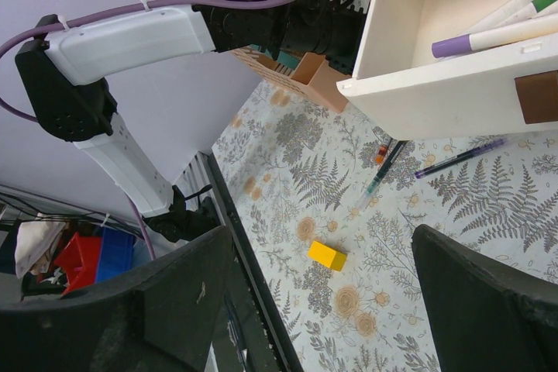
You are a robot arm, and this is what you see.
<question>How far away from the viewer does the drawer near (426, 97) sit?</question>
<answer>About 8.5 inches.</answer>
<question>How far forward must the end effector still travel before its fingertips draw level with the purple pen near (483, 149)?</question>
<answer>About 8.3 inches.</answer>
<question>What's the horizontal offset of the purple pen near (483, 149) from the tool tip in this view?</question>
<answer>7.5 inches right.</answer>
<question>Estimate depth: the marker near (541, 26).</question>
<answer>About 8.5 inches.</answer>
